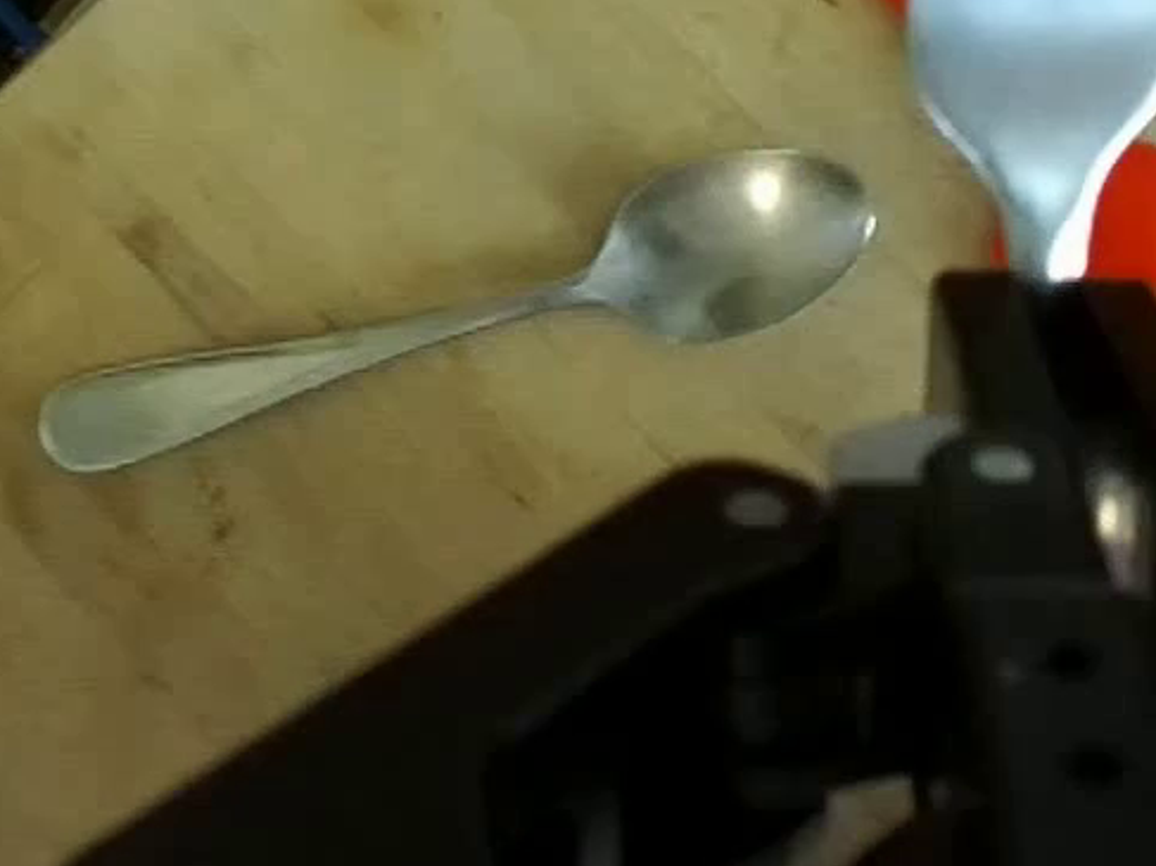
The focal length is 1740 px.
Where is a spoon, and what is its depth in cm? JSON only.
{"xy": [741, 233], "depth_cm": 38.7}
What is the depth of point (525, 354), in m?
0.403
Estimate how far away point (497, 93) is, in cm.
40.8
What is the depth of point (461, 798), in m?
0.092
